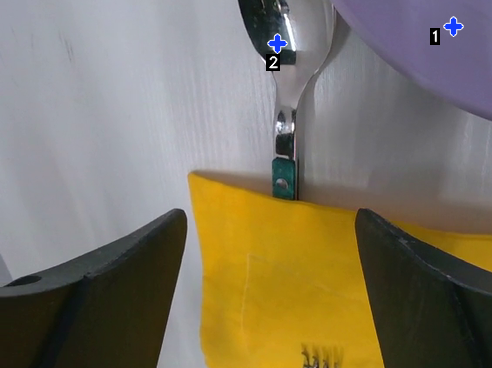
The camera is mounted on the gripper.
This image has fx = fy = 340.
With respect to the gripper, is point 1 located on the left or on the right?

Right

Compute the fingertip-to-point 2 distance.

Roughly 71 mm

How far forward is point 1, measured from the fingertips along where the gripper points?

Roughly 26 mm

